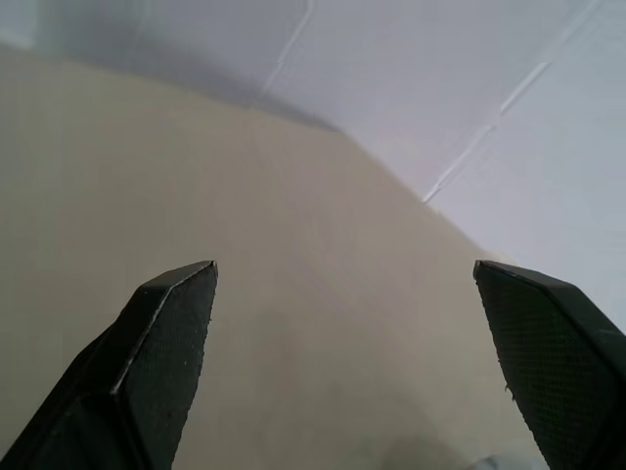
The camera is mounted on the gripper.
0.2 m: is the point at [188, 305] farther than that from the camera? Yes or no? No
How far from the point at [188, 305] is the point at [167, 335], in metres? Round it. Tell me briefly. From the point at [167, 335] to the point at [188, 305] it is 0.01 m.
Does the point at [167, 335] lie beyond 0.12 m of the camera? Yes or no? No
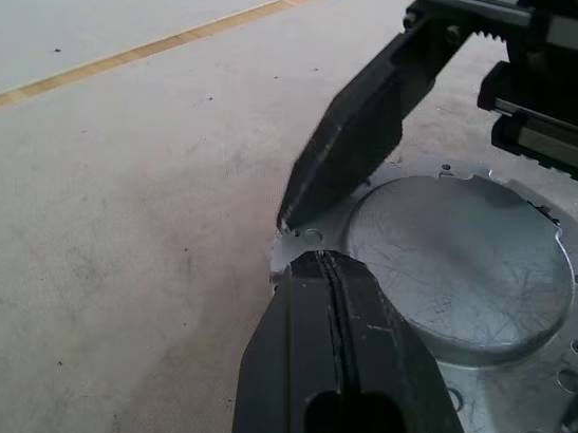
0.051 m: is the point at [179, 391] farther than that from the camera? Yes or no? Yes
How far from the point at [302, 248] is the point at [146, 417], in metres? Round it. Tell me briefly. From the point at [146, 417] to the point at [302, 248] it is 0.06 m.
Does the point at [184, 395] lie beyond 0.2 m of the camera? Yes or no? No
